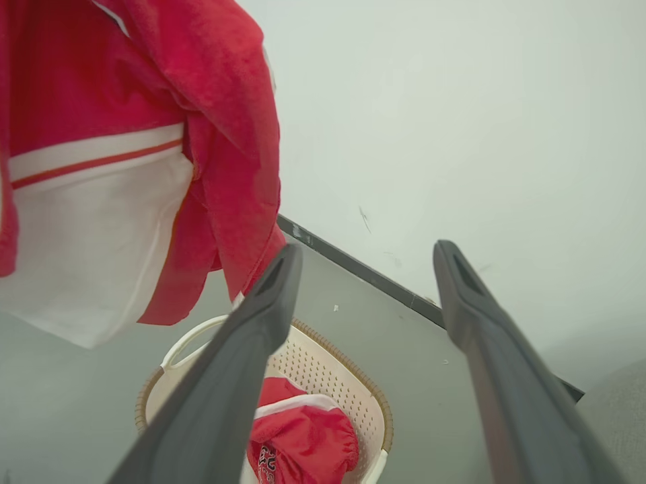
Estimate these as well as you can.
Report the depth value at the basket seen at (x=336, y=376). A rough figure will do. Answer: 50 centimeters
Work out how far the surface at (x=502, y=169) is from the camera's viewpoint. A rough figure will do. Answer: 47 centimeters
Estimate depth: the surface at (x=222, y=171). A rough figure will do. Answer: 17 centimeters
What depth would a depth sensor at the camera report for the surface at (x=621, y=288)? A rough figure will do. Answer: 43 centimeters
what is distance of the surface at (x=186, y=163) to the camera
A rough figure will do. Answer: 17 centimeters
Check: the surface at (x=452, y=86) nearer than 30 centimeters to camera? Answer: no
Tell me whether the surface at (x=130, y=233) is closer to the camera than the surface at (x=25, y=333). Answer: yes
